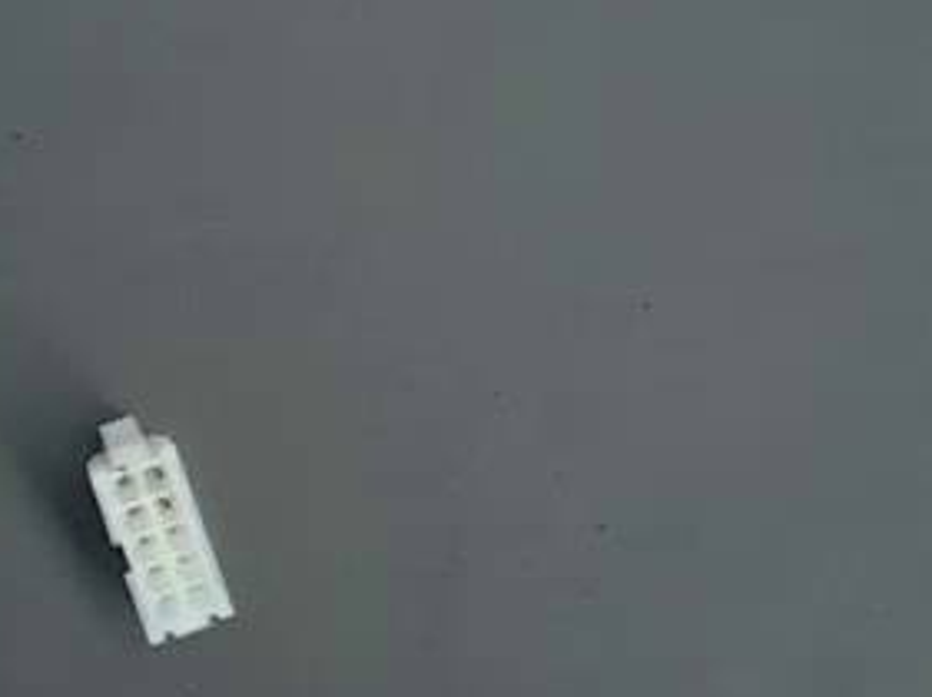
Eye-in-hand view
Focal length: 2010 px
Looking at this photo, what's the depth of the white terminal?
A: 10.5 inches
B: 5.3 inches
Answer:
A
In the real world, how long is the white terminal?
A: 0.8 inches
B: 1.2 inches
Answer:
B
From this photo, how wide is the white terminal? Measure in inches.
Answer:
0.5 inches
